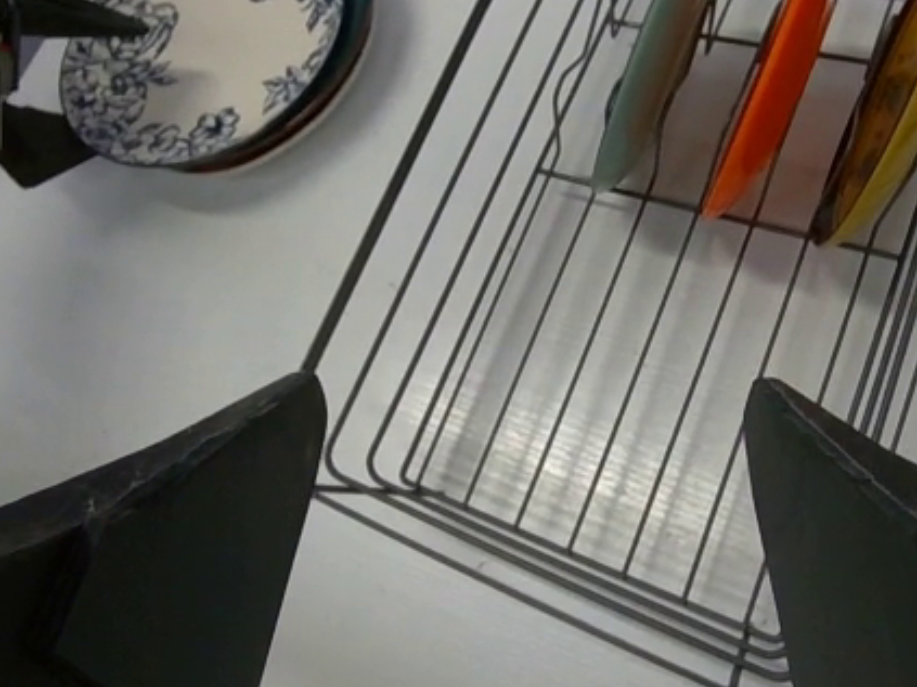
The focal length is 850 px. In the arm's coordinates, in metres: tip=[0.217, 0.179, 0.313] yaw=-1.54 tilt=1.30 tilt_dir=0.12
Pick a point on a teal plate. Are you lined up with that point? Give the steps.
Teal plate: pixel (666, 40)
Spot straight below the gripper: (751, 569)
Offset right in the image ≈ -0.004 m
Offset up in the image ≈ 0.217 m
Image right, in the arm's axes = (cos(yaw), sin(yaw)) = (cos(-1.54), sin(-1.54)) = (0.031, -1.000)
Image up, in the arm's axes = (-sin(yaw), cos(yaw)) = (1.000, 0.031)
Move = offset right · image right + offset up · image up = -0.004 · (0.031, -1.000) + 0.217 · (1.000, 0.031) = (0.217, 0.011) m
Goal = tip + move = (0.217, 0.179) + (0.217, 0.011) = (0.434, 0.190) m
Distance to move = √(0.217² + 0.011²) = 0.217 m
Lined up (within 0.02 m)? 0.217 ≥ 0.02, so no
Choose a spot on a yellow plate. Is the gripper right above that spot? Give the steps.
Yellow plate: pixel (907, 87)
Spot straight below the gripper: (751, 569)
Offset right in the image ≈ 0.095 m
Offset up in the image ≈ 0.181 m
Image right, in the arm's axes = (cos(yaw), sin(yaw)) = (cos(-1.54), sin(-1.54)) = (0.031, -1.000)
Image up, in the arm's axes = (-sin(yaw), cos(yaw)) = (1.000, 0.031)
Move = offset right · image right + offset up · image up = 0.095 · (0.031, -1.000) + 0.181 · (1.000, 0.031) = (0.184, -0.089) m
Goal = tip + move = (0.217, 0.179) + (0.184, -0.089) = (0.401, 0.090) m
Distance to move = √(0.184² + (-0.089)²) = 0.204 m
Lined up (within 0.02 m)? 0.204 ≥ 0.02, so no
